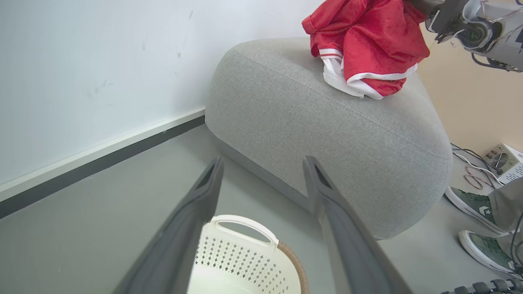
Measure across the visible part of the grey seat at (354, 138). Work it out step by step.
Real size ≈ 52.2 cm
Opposite edges: (212, 78), (449, 178)
Size in the image = √((449 − 212)² + (178 − 78)²) = 257 px
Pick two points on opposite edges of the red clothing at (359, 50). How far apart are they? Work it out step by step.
Real size ≈ 21.5 cm
Opposite edges: (310, 50), (429, 50)
Size in the image = 429 − 310 = 119 px
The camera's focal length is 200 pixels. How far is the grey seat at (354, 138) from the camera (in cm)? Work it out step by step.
Distance from the camera = focal length × real size ÷ size in the image = 200 × 52.2 ÷ 257 = 40.6 cm
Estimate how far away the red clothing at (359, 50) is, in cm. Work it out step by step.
Distance from the camera = focal length × real size ÷ size in the image = 200 × 21.5 ÷ 119 = 36.1 cm
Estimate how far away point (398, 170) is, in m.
0.354
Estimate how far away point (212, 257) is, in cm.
37.1
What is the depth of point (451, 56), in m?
1.010
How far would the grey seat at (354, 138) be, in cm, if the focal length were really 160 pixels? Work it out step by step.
Distance from the camera = focal length × real size ÷ size in the image = 160 × 52.2 ÷ 257 = 32.5 cm
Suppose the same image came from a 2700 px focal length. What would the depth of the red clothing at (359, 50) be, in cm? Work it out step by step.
Distance from the camera = focal length × real size ÷ size in the image = 2700 × 21.5 ÷ 119 = 487.8 cm
